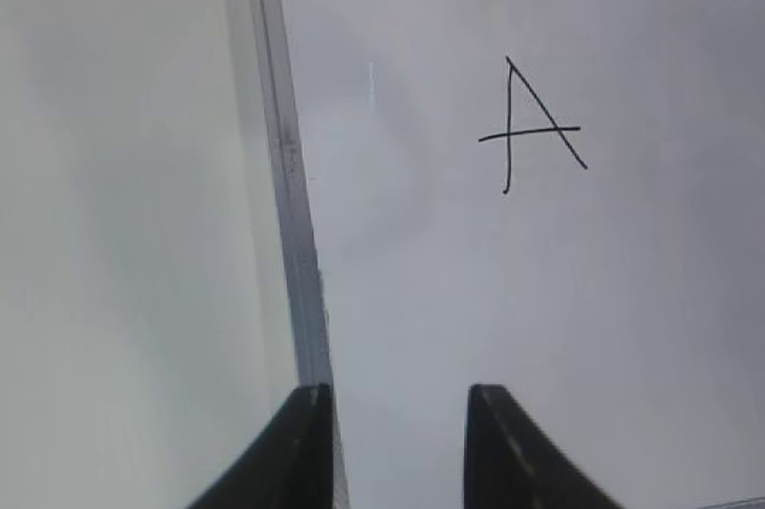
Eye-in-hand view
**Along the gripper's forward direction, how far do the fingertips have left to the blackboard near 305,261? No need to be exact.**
25 cm

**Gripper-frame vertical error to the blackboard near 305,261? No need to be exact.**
down: 6 cm

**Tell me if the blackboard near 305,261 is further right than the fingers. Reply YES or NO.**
NO

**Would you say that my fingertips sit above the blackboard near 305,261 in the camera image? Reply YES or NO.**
NO

